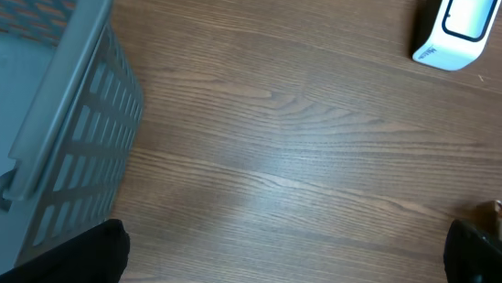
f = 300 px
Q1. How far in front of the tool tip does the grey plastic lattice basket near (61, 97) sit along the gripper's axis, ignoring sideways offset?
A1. 8.1 cm.

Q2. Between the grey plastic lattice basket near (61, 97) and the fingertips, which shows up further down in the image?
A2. The fingertips.

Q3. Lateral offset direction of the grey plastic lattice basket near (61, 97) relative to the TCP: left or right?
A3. Left.

